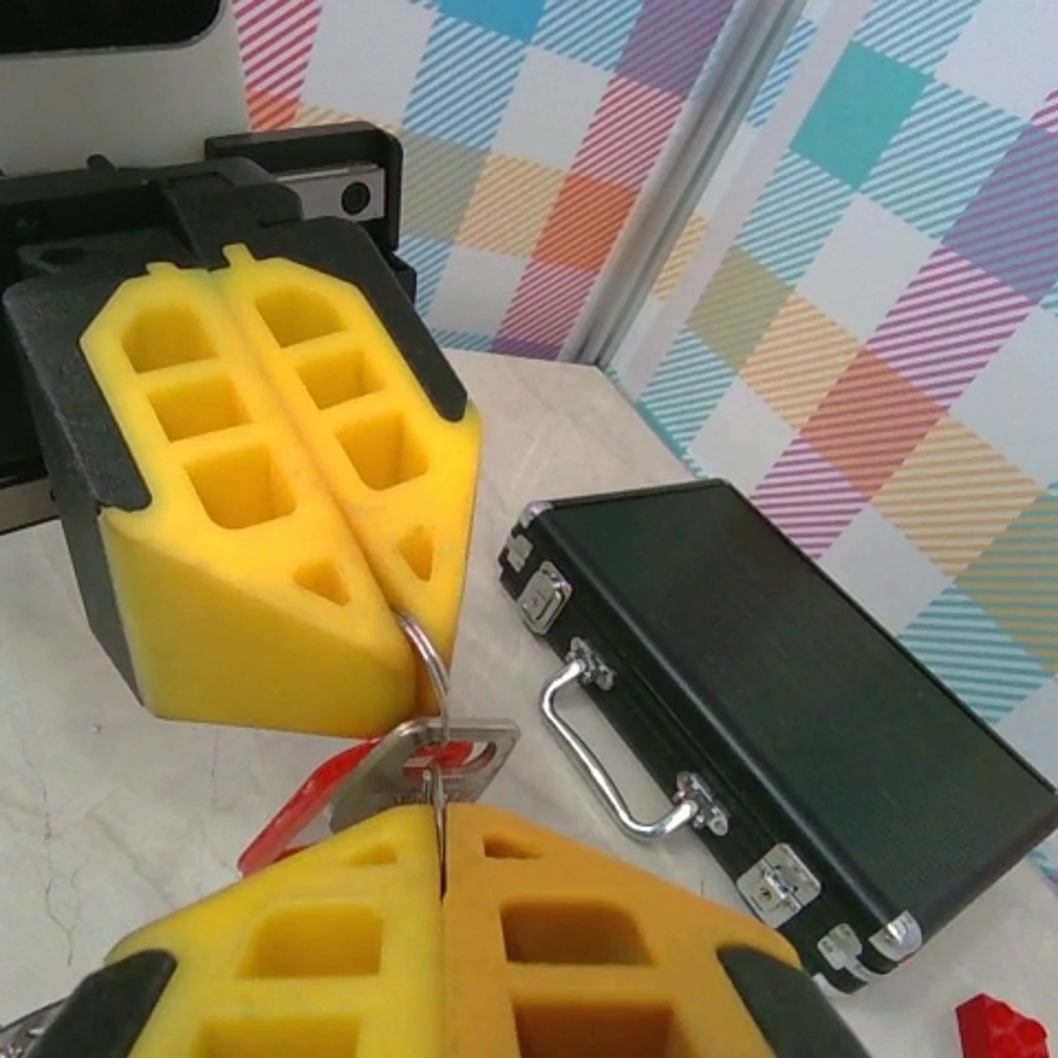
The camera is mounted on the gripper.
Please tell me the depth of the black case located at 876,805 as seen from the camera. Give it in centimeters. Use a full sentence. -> The distance between the lens and the black case located at 876,805 is 42.7cm.
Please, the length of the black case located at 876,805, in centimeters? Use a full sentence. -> The length of the black case located at 876,805 is about 28.8cm.
